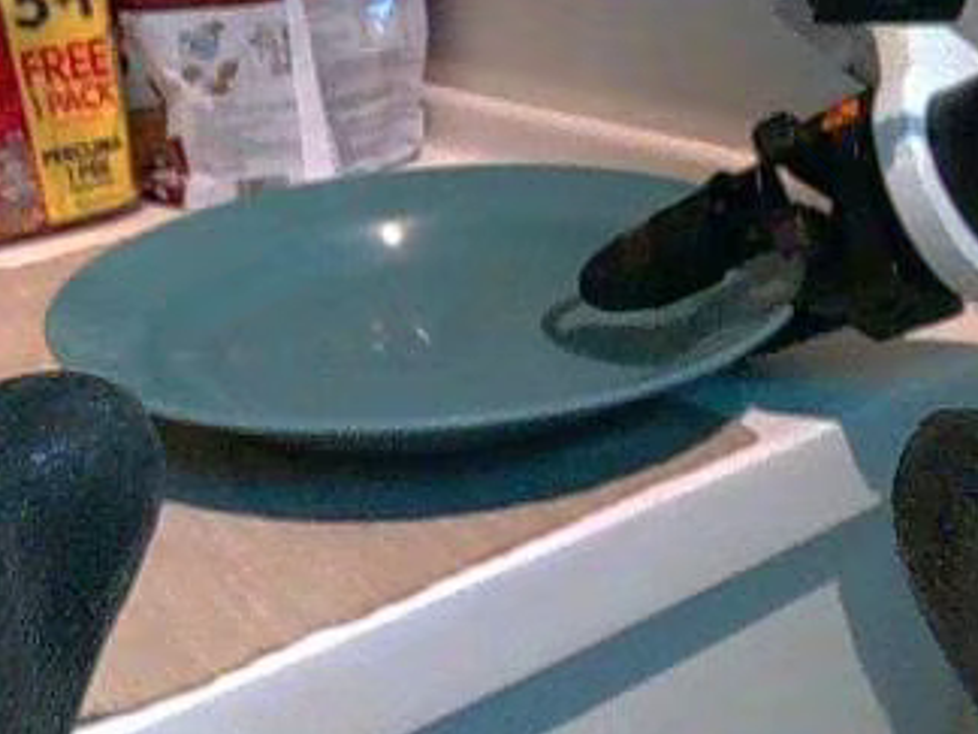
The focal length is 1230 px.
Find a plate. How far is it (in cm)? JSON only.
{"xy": [348, 315], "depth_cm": 43.2}
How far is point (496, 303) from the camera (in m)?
0.431
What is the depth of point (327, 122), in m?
0.614
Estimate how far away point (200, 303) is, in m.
0.419
